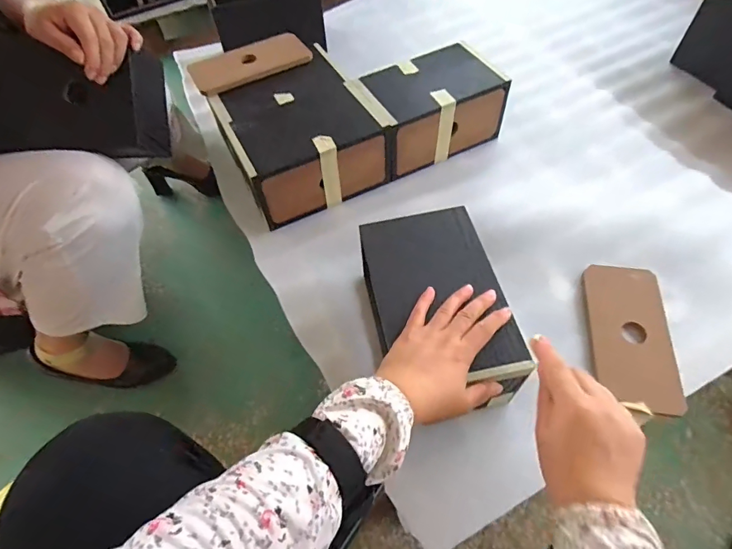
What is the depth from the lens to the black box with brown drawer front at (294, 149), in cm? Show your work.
Edges: (316, 44), (383, 184)
Actual size across the view ≈ 25.0 cm
Size in pixels = √((383 − 316)² + (184 − 44)²) = 155 px
Focal length ≈ 430 px
Depth = focal length × actual size ÷ size in pixels = 430 × 25.0 ÷ 155 = 69.4 cm
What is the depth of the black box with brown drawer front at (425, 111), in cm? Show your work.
Edges: (396, 121), (510, 80)
Actual size across the view ≈ 20.3 cm
Size in pixels = √((510 − 396)² + (121 − 80)²) = 121 px
Depth = focal length × actual size ÷ size in pixels = 430 × 20.3 ÷ 121 = 72.1 cm
